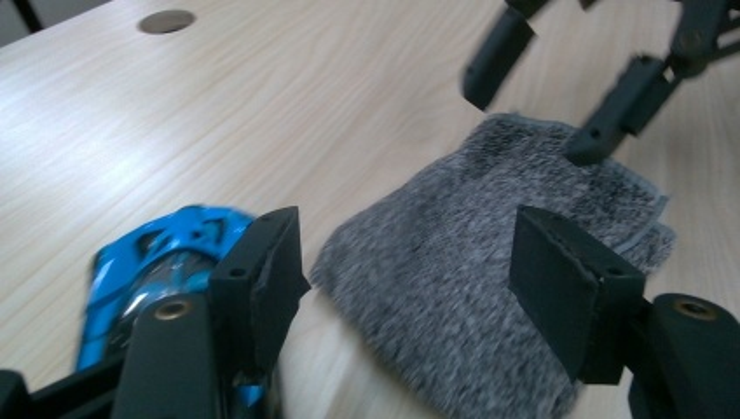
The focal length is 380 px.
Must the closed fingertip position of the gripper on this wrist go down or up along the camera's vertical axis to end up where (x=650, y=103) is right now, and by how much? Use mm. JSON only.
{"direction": "up", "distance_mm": 42}

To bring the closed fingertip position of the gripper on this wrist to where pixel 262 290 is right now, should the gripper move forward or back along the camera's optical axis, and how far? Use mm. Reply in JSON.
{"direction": "back", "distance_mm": 44}

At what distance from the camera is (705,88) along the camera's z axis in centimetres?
27.2

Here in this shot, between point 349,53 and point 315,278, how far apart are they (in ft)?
0.685

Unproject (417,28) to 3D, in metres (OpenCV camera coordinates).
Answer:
(0.042, -0.158, 0.330)

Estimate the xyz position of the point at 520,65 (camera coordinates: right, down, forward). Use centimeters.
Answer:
(11.7, -11.3, 29.4)

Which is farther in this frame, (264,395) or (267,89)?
(267,89)

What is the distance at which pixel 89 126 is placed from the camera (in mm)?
243

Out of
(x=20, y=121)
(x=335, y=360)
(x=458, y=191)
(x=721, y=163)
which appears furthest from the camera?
(x=20, y=121)

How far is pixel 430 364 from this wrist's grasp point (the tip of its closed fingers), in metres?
0.041

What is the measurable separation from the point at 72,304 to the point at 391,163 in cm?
16.9

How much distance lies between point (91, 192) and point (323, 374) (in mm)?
165

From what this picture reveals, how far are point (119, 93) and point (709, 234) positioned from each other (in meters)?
0.370

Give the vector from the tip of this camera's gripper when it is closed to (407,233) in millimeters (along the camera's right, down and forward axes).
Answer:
(7, 3, 53)

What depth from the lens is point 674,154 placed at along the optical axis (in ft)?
0.746

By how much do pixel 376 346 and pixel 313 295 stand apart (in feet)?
0.130

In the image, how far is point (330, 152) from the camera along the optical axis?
22.7 cm

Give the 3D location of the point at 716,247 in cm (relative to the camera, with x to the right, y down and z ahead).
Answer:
(16.9, 1.8, 18.4)

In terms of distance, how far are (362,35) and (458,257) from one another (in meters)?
0.241

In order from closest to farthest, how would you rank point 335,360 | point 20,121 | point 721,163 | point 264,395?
point 264,395, point 335,360, point 721,163, point 20,121

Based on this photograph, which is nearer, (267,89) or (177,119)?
(177,119)

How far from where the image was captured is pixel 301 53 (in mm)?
303

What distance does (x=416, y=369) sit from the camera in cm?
11.9

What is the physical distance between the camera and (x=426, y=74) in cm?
28.4

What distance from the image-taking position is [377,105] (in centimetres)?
25.8

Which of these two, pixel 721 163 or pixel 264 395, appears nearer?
pixel 264 395

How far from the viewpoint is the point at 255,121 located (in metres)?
0.247
